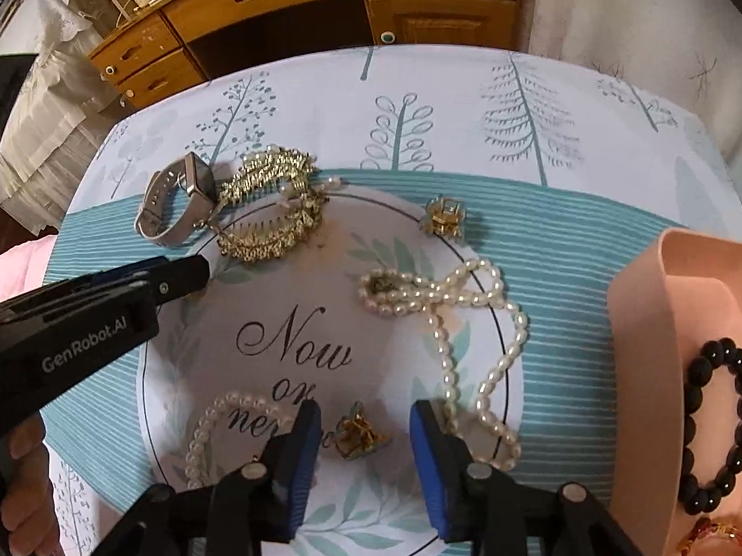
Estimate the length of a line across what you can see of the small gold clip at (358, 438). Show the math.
Physical span ≈ 1.8 cm
Edge pixels: (342, 417), (369, 453)
Apparent span = √((369 − 342)² + (453 − 417)²) = 45 px
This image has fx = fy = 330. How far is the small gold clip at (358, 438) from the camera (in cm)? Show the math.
Distance from the camera = focal length × physical span ÷ apparent span = 330 × 1.8 ÷ 45 = 13.2 cm
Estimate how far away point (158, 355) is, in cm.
16.3
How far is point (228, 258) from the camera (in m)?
0.17
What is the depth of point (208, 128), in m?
0.21
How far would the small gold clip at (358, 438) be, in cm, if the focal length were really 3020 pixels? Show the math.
Distance from the camera = focal length × physical span ÷ apparent span = 3020 × 1.8 ÷ 45 = 120.8 cm
